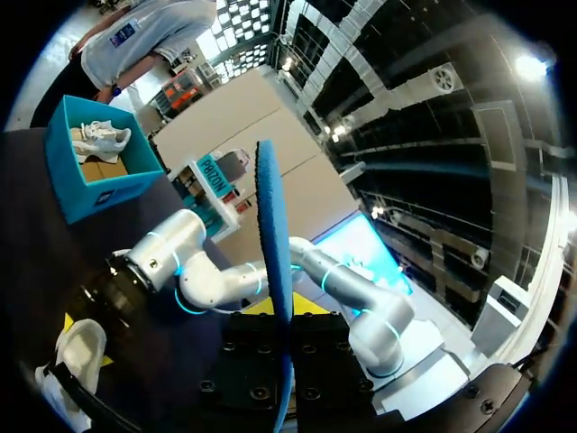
Q1. I need to know: is the spot at column 239, row 204 over 4.2m from the camera?
a) No
b) Yes
A1. a) No

Q2. From where this photo was taken, how far away is the spot at column 384, row 124?
a) 9.0m
b) 16.5m
c) 30.2m
d) 4.9m
A2. d) 4.9m

Q3. What's the depth of the spot at column 219, row 118 in this frame?
a) 2.0m
b) 3.8m
A3. a) 2.0m

Q4. Camera-to-spot at column 206, row 113 range?
a) 2.0m
b) 3.6m
A4. a) 2.0m

Q5. What's the as-the-crow-flies distance from the spot at column 239, row 204 to the spot at column 143, row 120?
a) 1.5m
b) 2.4m
c) 3.7m
d) 5.8m
A5. b) 2.4m

